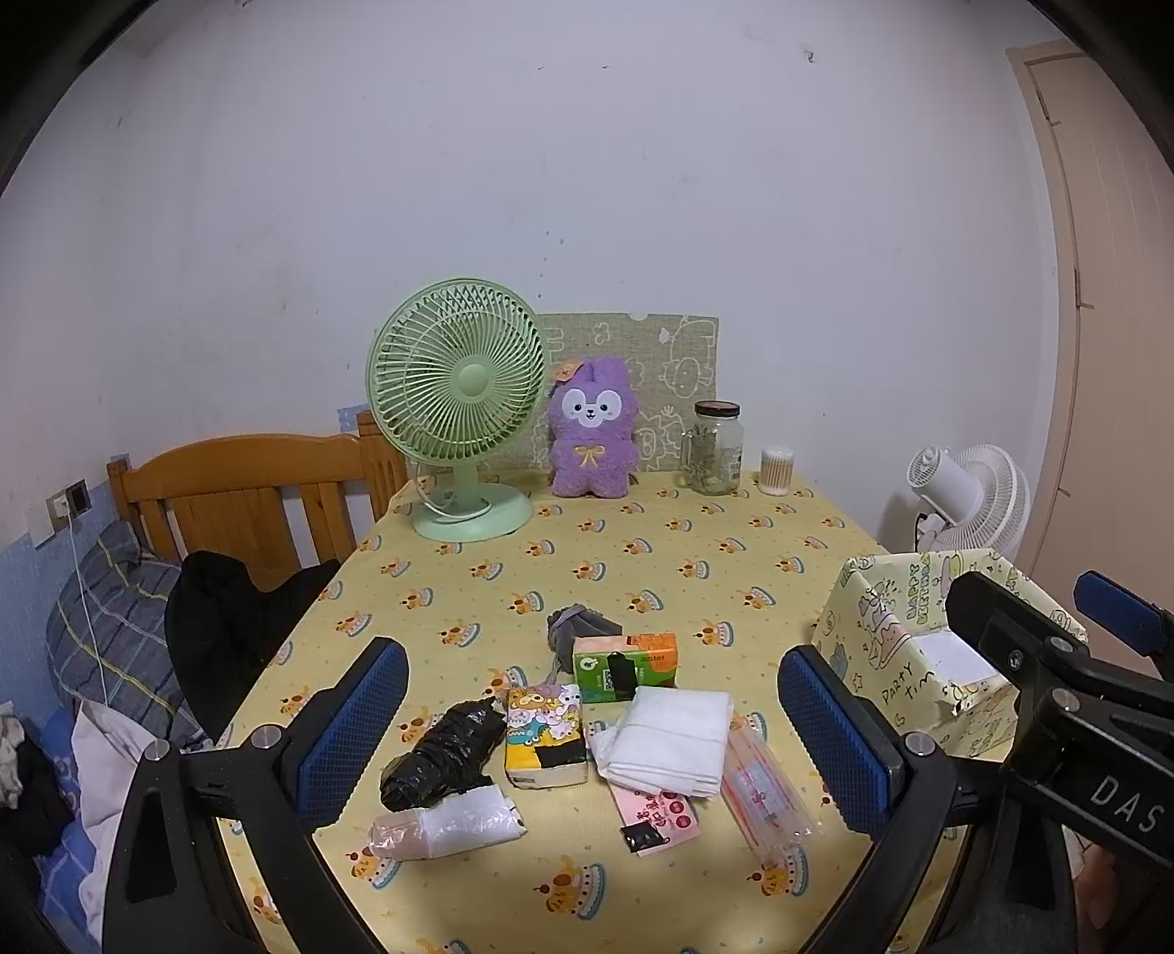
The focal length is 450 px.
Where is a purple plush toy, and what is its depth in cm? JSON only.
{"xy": [593, 409], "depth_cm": 67.2}
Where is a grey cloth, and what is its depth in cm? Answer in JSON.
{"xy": [577, 621], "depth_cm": 36.1}
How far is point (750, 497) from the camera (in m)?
0.69
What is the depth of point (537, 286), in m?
0.67
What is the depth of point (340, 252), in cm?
60.4
